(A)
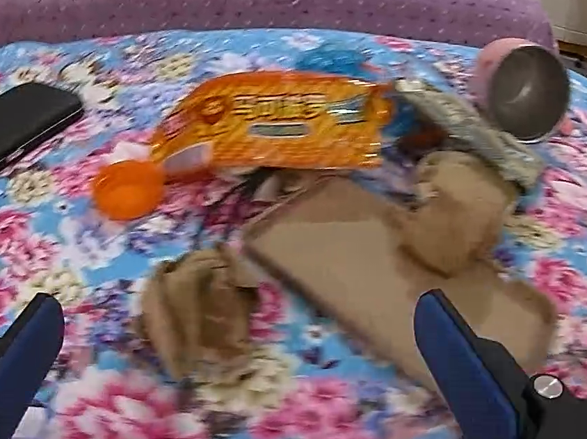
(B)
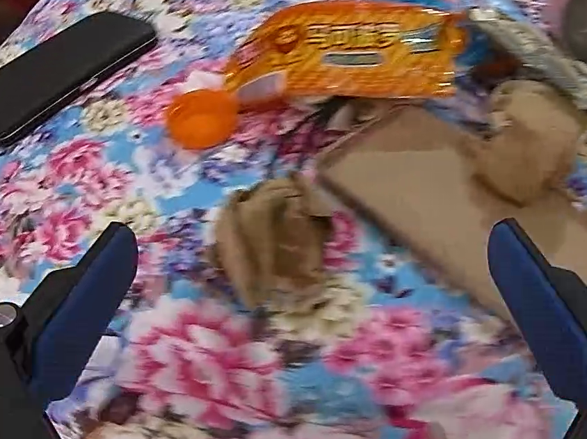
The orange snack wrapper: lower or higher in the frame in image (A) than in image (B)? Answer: lower
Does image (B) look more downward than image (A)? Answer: yes
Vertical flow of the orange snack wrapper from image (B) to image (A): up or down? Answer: down
